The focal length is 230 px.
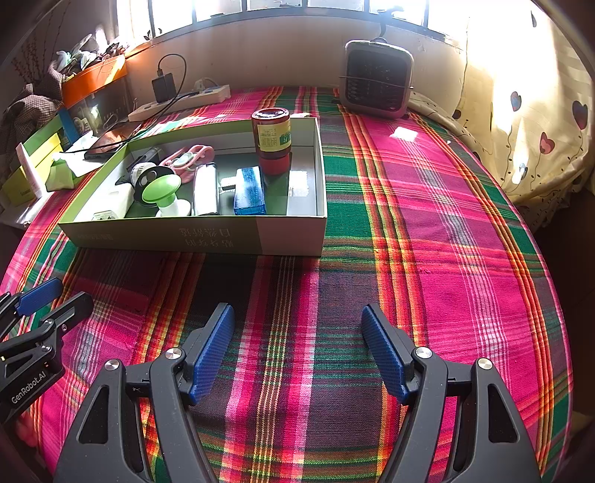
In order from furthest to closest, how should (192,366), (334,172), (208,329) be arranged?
(334,172) > (208,329) > (192,366)

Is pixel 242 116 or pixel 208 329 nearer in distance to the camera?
pixel 208 329

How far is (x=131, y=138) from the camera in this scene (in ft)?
0.96

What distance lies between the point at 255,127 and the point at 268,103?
257 millimetres

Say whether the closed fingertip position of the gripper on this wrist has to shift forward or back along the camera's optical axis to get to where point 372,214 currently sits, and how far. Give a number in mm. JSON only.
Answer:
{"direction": "forward", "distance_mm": 41}

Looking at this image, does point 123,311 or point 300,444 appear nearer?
point 300,444

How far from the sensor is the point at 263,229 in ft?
0.42

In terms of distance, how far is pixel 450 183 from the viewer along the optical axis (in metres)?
0.21

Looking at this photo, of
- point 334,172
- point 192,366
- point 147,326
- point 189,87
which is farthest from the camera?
point 189,87

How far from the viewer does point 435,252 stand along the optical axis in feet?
0.48

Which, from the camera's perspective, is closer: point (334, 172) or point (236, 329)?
point (236, 329)

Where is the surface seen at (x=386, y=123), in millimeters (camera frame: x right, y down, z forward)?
(145, -202, 306)

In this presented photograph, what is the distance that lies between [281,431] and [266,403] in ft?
0.05

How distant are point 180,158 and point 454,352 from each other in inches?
10.61

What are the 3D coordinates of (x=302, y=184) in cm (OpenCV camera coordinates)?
(0.5, -5.6, 19.1)

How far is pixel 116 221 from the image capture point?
122 mm

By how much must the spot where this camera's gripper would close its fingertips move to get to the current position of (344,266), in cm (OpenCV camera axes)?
(3.0, -2.5, 1.3)

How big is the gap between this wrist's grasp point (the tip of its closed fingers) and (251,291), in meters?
0.03

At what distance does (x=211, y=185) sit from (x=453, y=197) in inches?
9.20

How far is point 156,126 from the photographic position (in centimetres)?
33.2

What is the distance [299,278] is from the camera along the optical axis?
0.14 meters

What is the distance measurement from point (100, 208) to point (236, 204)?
139mm

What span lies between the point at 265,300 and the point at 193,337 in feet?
0.17

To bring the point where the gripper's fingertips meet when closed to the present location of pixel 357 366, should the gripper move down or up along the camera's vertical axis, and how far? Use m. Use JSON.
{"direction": "down", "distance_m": 0.024}

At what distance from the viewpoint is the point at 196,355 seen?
72 mm

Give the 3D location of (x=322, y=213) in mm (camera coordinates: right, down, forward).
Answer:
(15, -20, 126)

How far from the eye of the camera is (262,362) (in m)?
0.11
